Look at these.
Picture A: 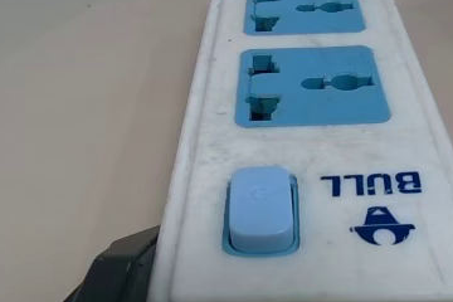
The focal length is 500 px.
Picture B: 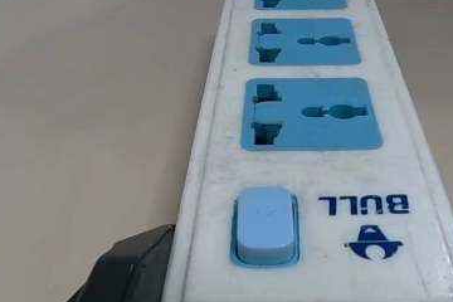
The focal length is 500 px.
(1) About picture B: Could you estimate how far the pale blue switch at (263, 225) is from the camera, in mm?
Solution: 87
